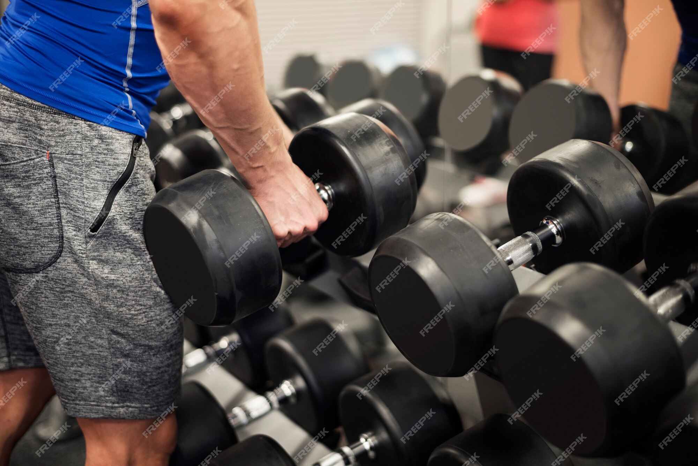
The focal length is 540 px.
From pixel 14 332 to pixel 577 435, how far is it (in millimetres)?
988

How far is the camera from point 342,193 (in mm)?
1009

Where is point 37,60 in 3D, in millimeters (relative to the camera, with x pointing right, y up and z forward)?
(-481, 267, 842)

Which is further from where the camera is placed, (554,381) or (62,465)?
(62,465)

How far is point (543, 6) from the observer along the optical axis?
2.31 meters

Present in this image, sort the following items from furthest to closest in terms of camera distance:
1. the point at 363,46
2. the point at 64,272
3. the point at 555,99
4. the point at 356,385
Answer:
the point at 363,46 → the point at 555,99 → the point at 356,385 → the point at 64,272

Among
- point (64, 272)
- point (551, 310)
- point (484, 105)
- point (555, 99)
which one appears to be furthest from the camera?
point (484, 105)

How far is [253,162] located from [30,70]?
0.36 metres

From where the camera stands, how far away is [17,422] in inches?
41.6

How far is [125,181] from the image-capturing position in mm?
865

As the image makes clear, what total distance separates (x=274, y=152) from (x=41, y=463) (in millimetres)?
1120

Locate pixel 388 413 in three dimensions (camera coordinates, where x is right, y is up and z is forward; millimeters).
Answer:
(72, -329, 993)

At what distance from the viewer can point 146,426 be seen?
0.95 meters

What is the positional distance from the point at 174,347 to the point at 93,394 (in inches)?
5.7

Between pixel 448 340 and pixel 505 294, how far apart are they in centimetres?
10

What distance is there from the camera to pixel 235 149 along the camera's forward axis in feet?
2.81

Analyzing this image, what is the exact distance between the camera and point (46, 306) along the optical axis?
0.87 meters

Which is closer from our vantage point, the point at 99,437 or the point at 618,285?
the point at 618,285

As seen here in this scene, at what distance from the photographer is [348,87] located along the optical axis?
7.25 ft

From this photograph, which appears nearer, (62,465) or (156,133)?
(62,465)

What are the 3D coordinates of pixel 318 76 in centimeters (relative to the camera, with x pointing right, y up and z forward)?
(-13, 68, 238)

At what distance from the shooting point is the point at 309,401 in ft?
3.98

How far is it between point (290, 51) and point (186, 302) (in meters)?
3.21
